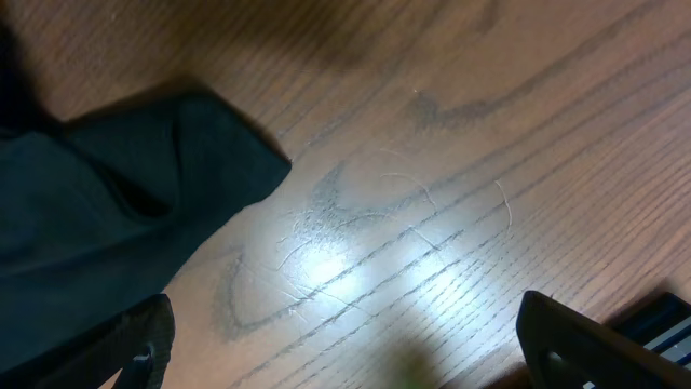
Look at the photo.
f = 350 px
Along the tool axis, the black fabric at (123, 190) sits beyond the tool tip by 10 cm.
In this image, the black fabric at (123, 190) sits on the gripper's left.
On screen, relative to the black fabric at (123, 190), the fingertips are lower.
